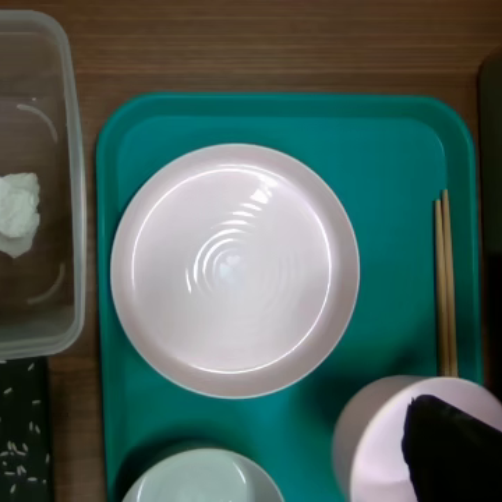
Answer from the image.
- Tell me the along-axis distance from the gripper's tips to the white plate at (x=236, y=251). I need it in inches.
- 9.5 inches
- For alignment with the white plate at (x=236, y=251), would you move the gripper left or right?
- right
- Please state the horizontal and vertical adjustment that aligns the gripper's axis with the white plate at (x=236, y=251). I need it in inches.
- 1.4 inches to the right, 3.1 inches down
